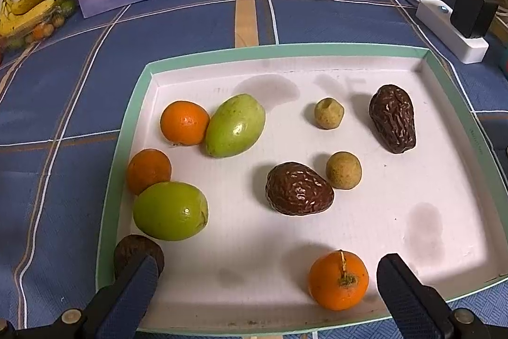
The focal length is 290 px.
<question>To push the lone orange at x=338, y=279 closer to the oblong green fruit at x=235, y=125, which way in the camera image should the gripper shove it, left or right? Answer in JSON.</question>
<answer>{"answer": "left"}</answer>
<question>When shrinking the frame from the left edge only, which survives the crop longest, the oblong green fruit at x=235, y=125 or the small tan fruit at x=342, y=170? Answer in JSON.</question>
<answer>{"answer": "the small tan fruit"}</answer>
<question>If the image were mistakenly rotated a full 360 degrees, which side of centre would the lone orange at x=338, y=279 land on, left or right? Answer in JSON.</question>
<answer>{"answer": "right"}</answer>
